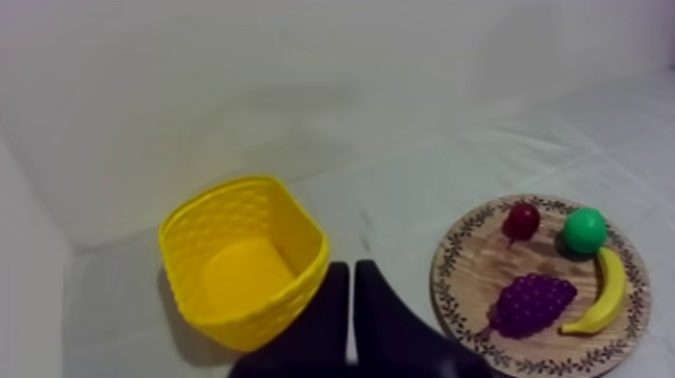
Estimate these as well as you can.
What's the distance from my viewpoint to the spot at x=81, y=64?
Roughly 51.2cm from the viewpoint.
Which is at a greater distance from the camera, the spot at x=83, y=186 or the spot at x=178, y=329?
the spot at x=83, y=186
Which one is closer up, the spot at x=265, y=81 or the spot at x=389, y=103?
I'd say the spot at x=265, y=81.
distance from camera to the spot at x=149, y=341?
That's 50.9cm.
